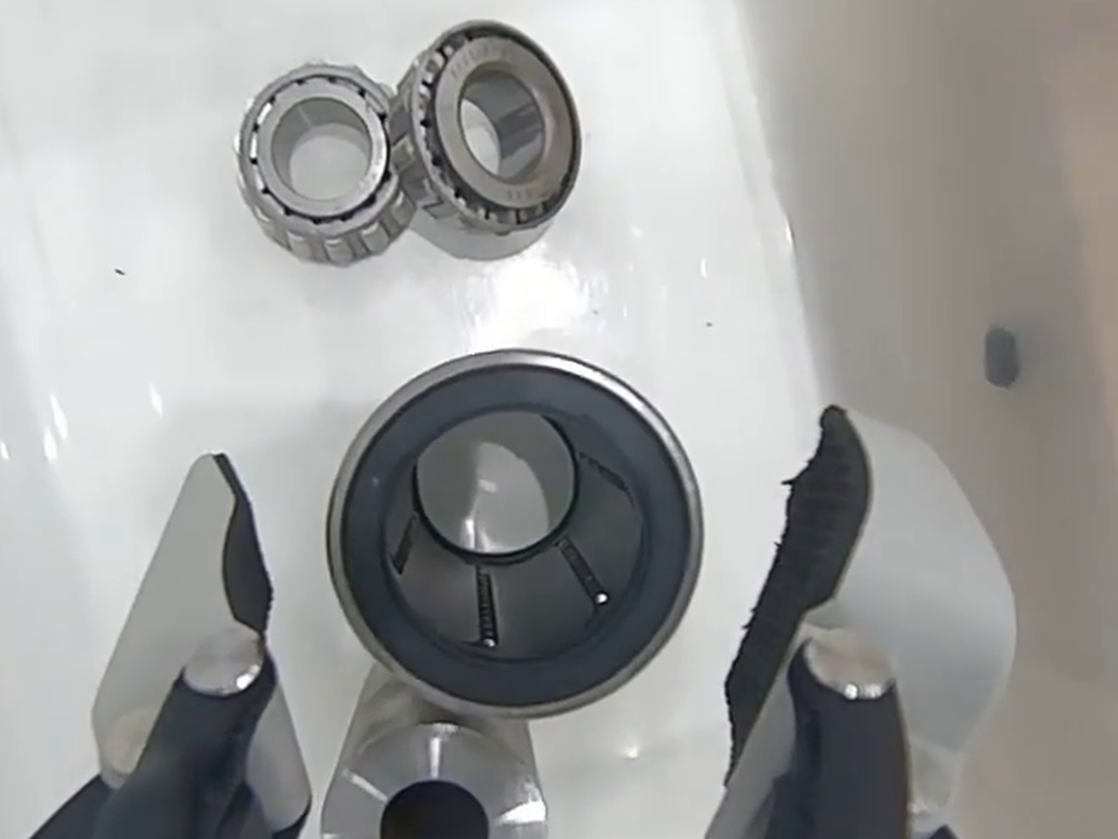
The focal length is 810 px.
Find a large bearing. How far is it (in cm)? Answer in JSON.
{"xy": [314, 156], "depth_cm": 16.4}
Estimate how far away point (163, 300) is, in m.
0.17
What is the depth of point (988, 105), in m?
0.11
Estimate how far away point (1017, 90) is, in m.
0.11
